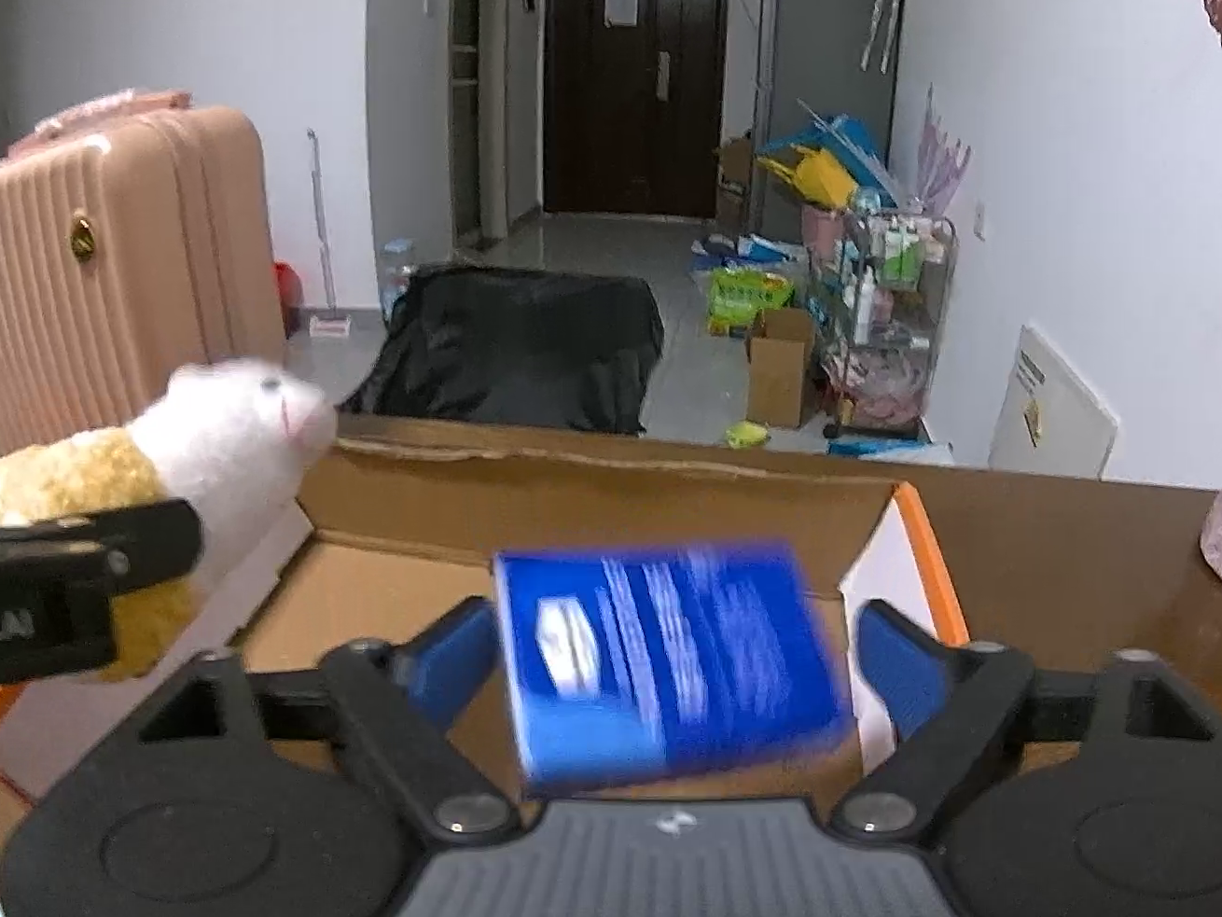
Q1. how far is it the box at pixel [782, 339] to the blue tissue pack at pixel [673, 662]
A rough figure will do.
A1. Roughly 199 cm

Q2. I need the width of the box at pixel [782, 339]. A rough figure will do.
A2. Roughly 17 cm

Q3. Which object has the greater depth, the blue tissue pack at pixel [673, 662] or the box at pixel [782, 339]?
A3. The box

